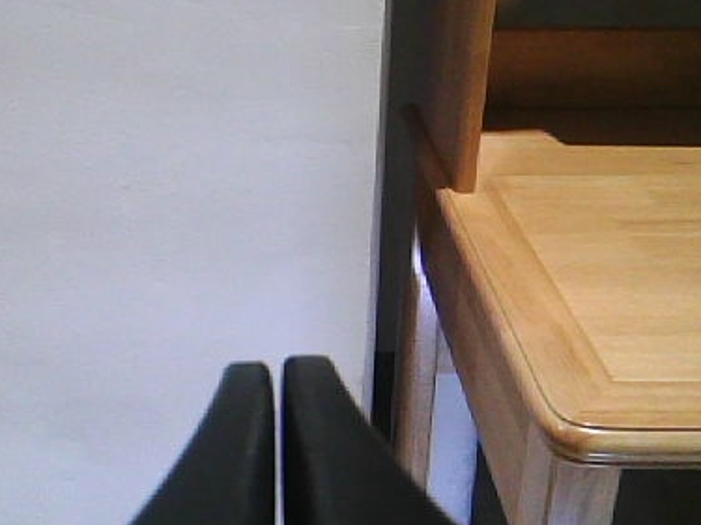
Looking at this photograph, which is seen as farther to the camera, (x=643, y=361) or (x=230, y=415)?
(x=643, y=361)

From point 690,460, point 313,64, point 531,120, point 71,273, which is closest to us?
point 690,460

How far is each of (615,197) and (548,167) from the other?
7.7 centimetres

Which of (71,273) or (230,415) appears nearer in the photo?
(230,415)

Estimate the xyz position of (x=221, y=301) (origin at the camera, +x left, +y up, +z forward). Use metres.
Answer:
(0.111, -0.034, 0.798)

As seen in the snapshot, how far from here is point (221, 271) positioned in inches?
30.85

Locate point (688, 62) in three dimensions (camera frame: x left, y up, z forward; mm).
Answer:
(-337, 202, 952)

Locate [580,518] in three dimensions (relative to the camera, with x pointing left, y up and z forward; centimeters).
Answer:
(-12.5, -14.0, 53.9)

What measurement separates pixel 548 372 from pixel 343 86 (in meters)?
0.289

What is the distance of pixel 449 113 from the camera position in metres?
0.778

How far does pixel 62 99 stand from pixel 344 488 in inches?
26.46

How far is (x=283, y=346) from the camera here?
82.2 cm

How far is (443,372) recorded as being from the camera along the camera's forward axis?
2.793 ft

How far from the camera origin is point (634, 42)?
938mm

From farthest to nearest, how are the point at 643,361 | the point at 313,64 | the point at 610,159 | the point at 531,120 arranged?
the point at 531,120
the point at 610,159
the point at 313,64
the point at 643,361

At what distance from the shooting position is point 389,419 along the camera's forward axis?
95.0 cm

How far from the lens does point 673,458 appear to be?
19.54 inches

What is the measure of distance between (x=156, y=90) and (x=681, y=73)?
0.547 meters

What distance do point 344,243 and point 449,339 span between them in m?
0.116

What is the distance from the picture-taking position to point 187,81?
70.3 centimetres

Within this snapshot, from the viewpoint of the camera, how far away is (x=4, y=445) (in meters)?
0.852

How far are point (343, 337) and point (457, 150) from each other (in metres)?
0.193
